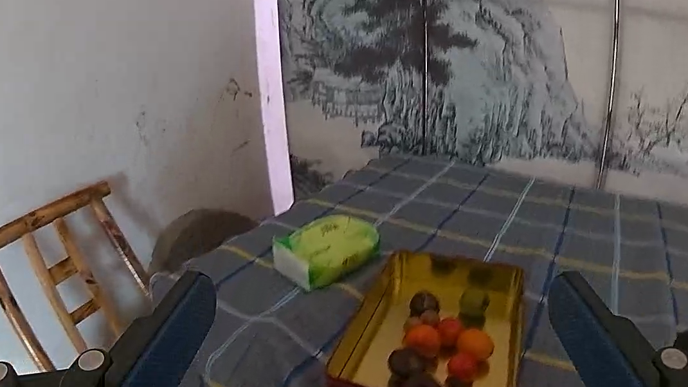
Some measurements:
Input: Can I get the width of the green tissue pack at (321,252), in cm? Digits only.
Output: 8.6
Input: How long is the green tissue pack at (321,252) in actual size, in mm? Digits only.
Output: 154
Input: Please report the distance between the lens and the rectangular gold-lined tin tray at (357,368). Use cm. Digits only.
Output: 37.9
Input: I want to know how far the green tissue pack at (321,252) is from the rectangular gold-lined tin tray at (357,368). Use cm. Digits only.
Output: 17.5
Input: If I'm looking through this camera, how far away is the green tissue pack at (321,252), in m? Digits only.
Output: 0.513
